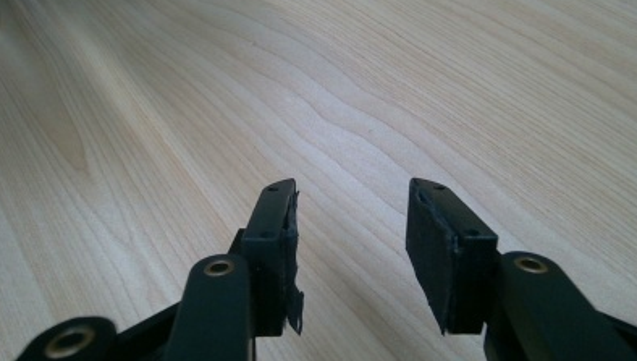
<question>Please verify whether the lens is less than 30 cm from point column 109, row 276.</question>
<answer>yep</answer>
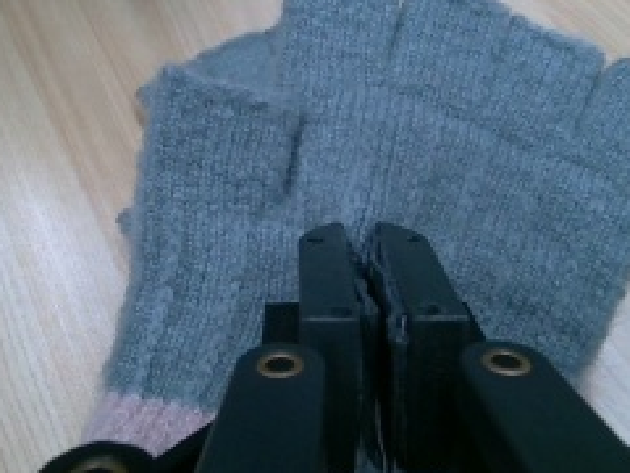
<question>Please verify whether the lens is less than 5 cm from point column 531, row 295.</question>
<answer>nope</answer>
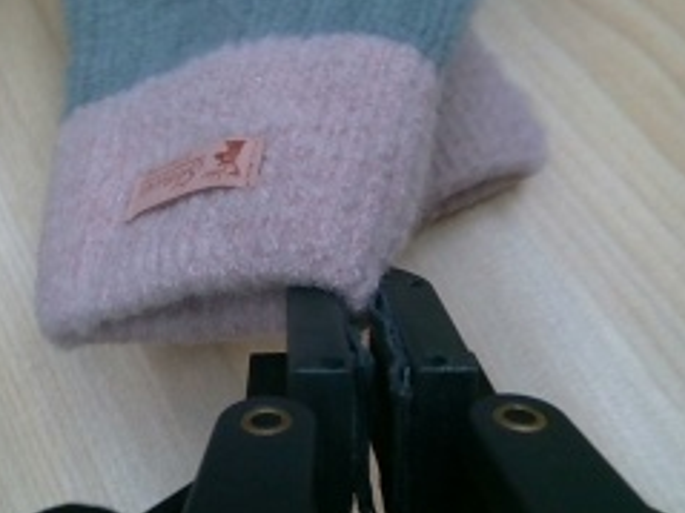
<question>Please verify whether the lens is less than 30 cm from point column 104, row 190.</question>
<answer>yep</answer>
